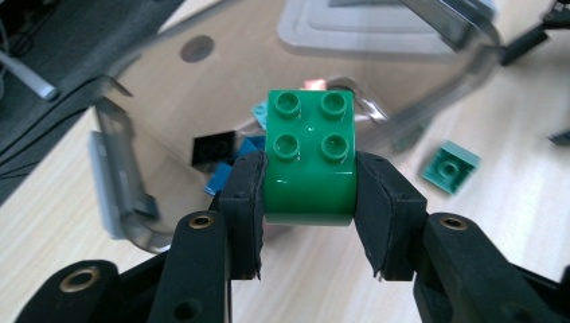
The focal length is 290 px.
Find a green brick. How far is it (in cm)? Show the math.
Location: (453, 163)
Opposite edges: (437, 186), (464, 149)
Apparent size = sqrt((464 - 437)**2 + (186 - 149)**2) = 46 px
Actual size ~ 3.9 cm
Depth = focal length * actual size / apparent size = 290 * 3.9 / 46 = 24.6 cm
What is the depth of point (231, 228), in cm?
7.3
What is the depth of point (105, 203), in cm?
18.6
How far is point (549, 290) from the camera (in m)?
0.058
